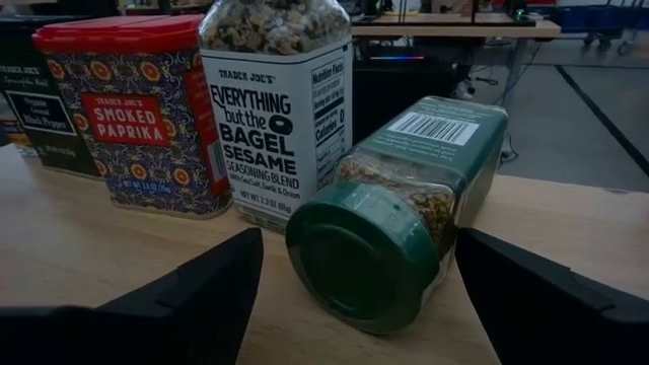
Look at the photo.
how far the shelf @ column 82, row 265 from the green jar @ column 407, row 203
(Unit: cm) The distance of the shelf @ column 82, row 265 from the green jar @ column 407, row 203 is about 12.9 cm.
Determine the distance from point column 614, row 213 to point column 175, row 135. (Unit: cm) Point column 614, row 213 and point column 175, row 135 are 19.1 cm apart.
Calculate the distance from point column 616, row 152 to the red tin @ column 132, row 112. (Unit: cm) The direct distance between point column 616, row 152 and the red tin @ column 132, row 112 works out to 269.7 cm.
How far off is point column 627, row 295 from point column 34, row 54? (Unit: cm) The Euclidean distance from point column 34, row 54 to point column 627, row 295 measures 23.0 cm.
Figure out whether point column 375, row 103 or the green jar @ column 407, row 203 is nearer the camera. Of the green jar @ column 407, row 203 and point column 375, row 103, the lower depth value goes to the green jar @ column 407, row 203.
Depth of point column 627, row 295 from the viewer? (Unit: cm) The distance between the lens and point column 627, row 295 is 6.3 cm.
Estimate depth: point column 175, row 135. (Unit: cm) Seen from the camera, point column 175, row 135 lies at a depth of 13.1 cm.
